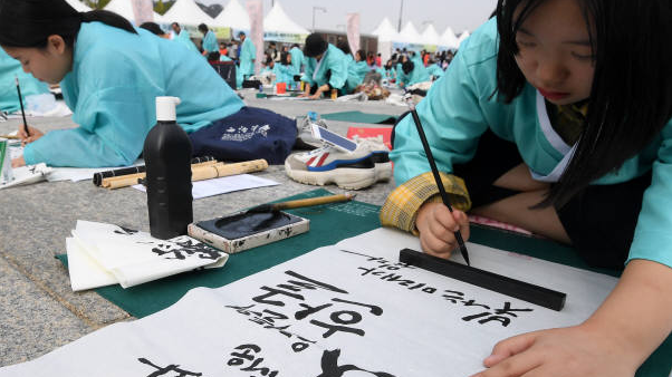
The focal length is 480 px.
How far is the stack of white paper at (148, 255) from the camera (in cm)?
98.2
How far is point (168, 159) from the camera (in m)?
1.07
